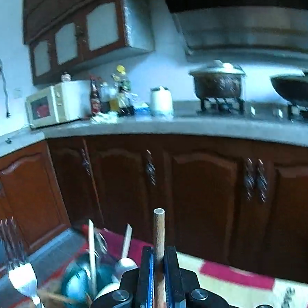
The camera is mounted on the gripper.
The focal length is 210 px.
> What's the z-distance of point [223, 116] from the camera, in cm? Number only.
75.4
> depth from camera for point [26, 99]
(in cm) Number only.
152.9
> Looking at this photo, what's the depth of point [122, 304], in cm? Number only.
6.4
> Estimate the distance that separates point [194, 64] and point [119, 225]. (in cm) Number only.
104.2
